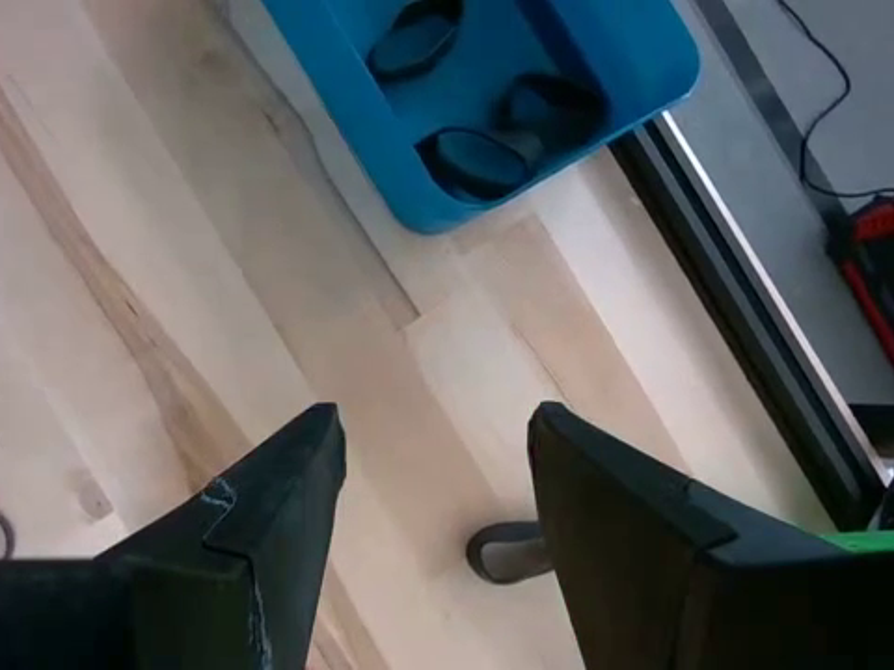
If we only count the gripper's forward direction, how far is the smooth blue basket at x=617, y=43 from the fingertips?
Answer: around 19.1 centimetres
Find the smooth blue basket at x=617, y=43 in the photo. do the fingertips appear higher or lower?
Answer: lower
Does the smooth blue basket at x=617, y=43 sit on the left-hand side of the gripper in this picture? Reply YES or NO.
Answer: NO
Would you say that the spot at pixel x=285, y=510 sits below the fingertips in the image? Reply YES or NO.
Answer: YES
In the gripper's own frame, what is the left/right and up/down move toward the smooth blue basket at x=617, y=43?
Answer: 8.8 centimetres right, 8.0 centimetres up
